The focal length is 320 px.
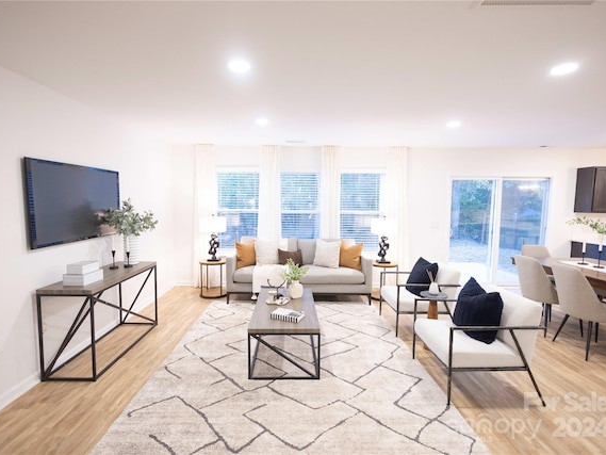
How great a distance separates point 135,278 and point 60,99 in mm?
2410

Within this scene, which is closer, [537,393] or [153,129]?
[537,393]

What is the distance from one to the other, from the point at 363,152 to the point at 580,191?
3.85m

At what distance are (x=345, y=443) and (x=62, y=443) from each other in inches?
70.8

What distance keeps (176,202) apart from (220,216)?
841mm

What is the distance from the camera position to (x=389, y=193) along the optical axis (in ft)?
18.9

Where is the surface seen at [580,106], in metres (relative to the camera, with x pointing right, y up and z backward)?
(2.74, 1.20, -3.26)

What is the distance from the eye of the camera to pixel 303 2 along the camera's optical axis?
158 centimetres

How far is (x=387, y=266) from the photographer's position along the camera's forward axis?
5073 millimetres

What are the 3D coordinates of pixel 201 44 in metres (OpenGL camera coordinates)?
(-0.63, 1.14, -1.98)

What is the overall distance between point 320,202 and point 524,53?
3922 millimetres

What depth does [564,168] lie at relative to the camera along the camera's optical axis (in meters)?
5.88

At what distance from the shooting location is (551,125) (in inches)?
158

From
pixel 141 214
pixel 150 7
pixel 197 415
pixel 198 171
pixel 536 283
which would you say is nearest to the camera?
pixel 150 7

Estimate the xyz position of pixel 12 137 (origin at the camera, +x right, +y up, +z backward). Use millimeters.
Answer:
(-2249, 692, -2415)

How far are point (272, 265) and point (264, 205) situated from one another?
1207 millimetres

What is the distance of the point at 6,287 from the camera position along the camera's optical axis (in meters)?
2.36

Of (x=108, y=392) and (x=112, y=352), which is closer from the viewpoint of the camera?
(x=108, y=392)

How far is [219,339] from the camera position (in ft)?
11.7

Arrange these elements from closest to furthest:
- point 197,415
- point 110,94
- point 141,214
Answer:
point 197,415, point 110,94, point 141,214

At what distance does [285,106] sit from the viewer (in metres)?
3.25

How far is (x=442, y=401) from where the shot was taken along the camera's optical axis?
2.53 metres

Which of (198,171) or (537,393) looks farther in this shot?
(198,171)
